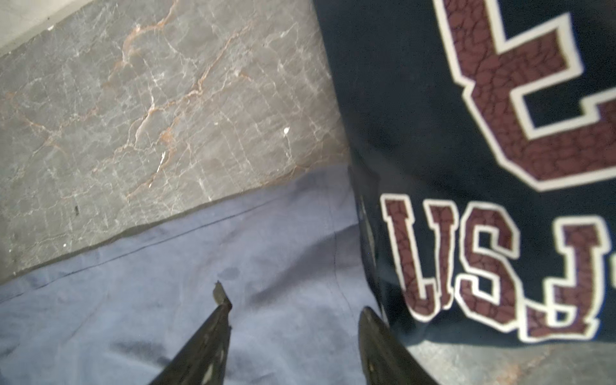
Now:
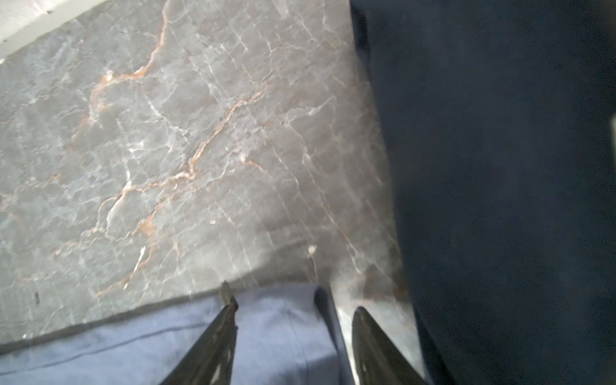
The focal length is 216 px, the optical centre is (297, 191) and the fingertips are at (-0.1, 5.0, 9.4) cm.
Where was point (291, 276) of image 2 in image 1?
[273, 152]
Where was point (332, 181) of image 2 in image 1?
[298, 80]
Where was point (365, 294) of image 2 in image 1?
[323, 155]
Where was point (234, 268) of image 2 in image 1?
[232, 154]
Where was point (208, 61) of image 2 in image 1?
[211, 9]
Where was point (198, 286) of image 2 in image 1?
[206, 174]
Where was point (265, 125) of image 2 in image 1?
[252, 48]
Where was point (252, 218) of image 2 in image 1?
[244, 116]
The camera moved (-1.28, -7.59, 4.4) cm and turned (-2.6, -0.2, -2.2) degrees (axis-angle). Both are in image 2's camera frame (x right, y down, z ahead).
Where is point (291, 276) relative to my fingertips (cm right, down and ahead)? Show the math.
Match in image 1: (273, 152)
Lens distortion: small
With the camera's turn undone = (273, 152) rotated by (2.6, 0.2, 2.2) degrees = (275, 141)
Disparity in y = 141 − 276 = -135 px
Pixels from centre = 141 − 191 = -50 px
Depth = (focal length × move down − pixels from centre × move ahead) ÷ disparity = (216 × (-7.59) − (-50) × 4.4) ÷ (-135) = (-1639.44 − (-220)) ÷ (-135) = -1419.44 ÷ (-135) = 10.5 cm
Right of the camera ≈ -0.3 cm
Down from the camera ≈ 3.9 cm
Offset = (right, down, depth) − fingertips = (-0.3, 3.9, 10.5) − (-0.1, 5.0, 9.4) = (-0.2, -1.1, 1.1) cm
Between the fingers? maybe
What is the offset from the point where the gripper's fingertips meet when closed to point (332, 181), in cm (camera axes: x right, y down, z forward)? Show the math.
Match in image 1: (298, 80)
Lens distortion: small, but non-square pixels can throw off triangulation
Estimated depth ≈ 10.6 cm
Right of the camera = (x − centre x) × depth ÷ focal length = (332 − 297) × 10.6 ÷ 216 = 1.7 cm
Down from the camera = (y − centre y) × depth ÷ focal length = (181 − 191) × 10.6 ÷ 216 = -0.5 cm
Offset = (right, down, depth) − fingertips = (1.7, -0.5, 10.6) − (-0.1, 5.0, 9.4) = (1.8, -5.5, 1.2) cm
Between the fingers? no
